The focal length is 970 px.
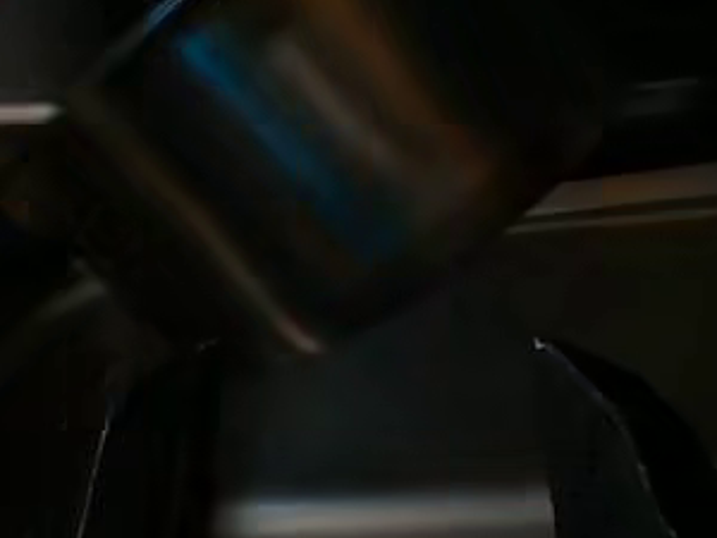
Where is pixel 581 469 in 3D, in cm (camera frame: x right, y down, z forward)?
(2.1, 1.9, 9.6)

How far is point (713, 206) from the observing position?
506 mm

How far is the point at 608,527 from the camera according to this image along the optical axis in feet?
0.290

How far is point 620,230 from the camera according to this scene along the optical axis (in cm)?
52.0

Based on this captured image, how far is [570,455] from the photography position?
0.099 m

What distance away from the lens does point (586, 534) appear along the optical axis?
0.093 m

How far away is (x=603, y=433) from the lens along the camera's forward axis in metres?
0.092

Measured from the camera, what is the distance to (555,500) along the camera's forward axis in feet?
0.335

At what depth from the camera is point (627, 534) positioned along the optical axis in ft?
0.278

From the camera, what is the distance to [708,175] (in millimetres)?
512

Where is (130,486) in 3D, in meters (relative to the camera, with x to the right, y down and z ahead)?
(-0.019, 0.018, 0.080)
